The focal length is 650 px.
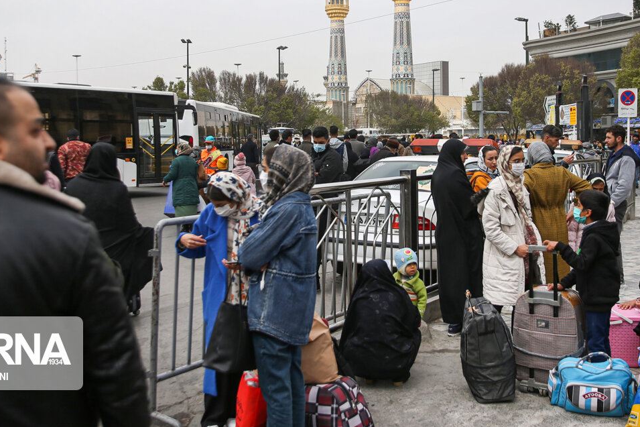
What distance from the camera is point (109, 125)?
19.5 metres

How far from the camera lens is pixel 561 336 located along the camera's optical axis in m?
4.63

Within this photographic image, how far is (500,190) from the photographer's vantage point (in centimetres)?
562

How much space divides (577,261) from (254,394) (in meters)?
2.60

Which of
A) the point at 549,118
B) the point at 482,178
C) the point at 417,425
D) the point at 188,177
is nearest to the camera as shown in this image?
the point at 417,425

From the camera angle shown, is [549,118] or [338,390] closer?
[338,390]

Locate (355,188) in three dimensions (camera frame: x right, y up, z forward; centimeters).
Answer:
(32, 22, 578)

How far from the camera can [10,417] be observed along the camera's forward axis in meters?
1.56

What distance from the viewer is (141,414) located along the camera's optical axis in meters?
1.70

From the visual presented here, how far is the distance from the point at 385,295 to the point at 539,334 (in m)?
1.17

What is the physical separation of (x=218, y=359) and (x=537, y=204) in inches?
158

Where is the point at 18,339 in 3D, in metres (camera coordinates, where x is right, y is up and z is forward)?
(-0.76, -0.32, 1.66)

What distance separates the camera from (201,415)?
4372 millimetres

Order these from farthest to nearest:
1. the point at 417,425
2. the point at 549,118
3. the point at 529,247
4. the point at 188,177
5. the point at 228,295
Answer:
the point at 549,118
the point at 188,177
the point at 529,247
the point at 417,425
the point at 228,295

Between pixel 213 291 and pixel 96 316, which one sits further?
pixel 213 291

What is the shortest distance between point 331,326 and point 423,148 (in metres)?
16.5

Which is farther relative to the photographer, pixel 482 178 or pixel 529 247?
pixel 482 178

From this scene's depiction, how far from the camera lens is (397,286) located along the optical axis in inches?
185

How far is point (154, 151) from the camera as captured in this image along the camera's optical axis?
20752 millimetres

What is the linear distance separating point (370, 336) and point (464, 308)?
5.22ft

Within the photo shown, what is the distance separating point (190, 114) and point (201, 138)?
1277mm

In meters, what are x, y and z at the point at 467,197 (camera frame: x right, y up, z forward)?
(1.33, 0.15, 5.78)

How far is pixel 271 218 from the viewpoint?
3.27 meters
